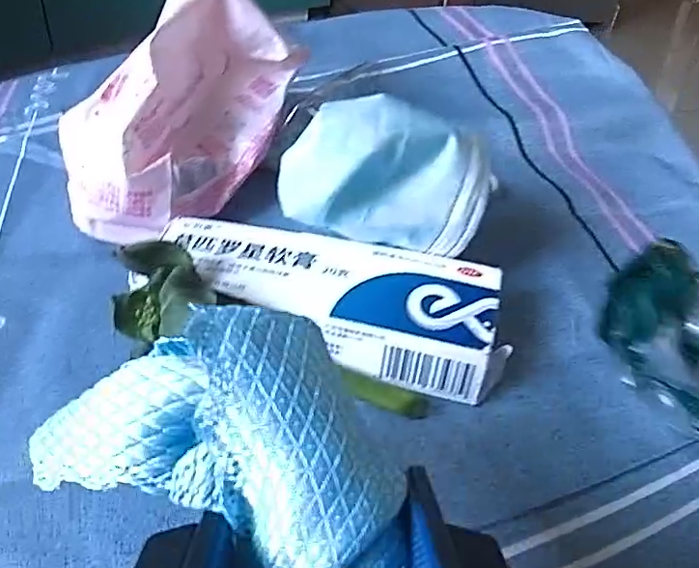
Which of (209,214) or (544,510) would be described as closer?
(544,510)

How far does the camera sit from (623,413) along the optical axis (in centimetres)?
20.4

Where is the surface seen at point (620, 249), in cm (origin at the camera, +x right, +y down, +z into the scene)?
(13.3, -1.9, 27.1)

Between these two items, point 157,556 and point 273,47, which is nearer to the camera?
point 157,556

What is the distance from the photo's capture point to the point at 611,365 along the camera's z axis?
0.718 feet

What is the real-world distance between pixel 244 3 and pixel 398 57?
156mm

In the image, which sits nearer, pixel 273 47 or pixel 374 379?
pixel 374 379

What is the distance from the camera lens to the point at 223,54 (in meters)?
0.27

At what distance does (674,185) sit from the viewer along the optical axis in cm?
30.9

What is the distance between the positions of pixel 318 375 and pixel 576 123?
293 millimetres

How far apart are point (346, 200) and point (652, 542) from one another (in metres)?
0.16

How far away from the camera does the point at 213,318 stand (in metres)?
0.12

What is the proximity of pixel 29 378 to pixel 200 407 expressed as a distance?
0.14 m

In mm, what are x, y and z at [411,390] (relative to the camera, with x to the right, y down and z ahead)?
(22, 37, 202)

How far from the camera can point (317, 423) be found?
0.354ft

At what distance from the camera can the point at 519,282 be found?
0.25m

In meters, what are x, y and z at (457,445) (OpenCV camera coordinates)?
(0.037, 0.054, 0.193)

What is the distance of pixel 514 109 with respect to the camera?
0.34 m

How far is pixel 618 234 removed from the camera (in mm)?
279

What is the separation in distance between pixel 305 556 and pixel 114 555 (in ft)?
0.32

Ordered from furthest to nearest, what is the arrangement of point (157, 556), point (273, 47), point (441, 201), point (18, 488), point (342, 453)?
1. point (273, 47)
2. point (441, 201)
3. point (18, 488)
4. point (342, 453)
5. point (157, 556)

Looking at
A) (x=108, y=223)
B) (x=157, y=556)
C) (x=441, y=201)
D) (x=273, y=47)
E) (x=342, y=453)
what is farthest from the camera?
(x=273, y=47)

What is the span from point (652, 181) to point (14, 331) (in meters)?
0.34
